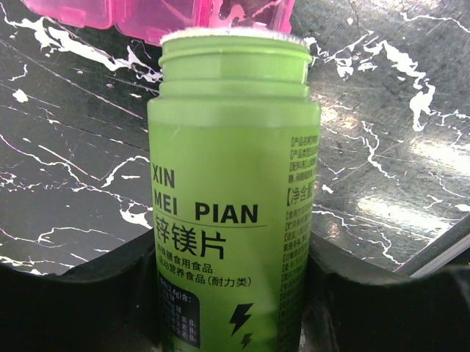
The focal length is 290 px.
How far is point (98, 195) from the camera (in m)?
0.177
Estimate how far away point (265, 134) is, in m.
0.064
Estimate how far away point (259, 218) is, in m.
0.069
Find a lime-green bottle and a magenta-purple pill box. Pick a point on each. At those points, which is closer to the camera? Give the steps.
Lime-green bottle: pixel (233, 183), depth ~ 6.5 cm
Magenta-purple pill box: pixel (139, 15), depth ~ 9.2 cm
Compare the depths: 6.5 < 9.2
Closer: lime-green bottle
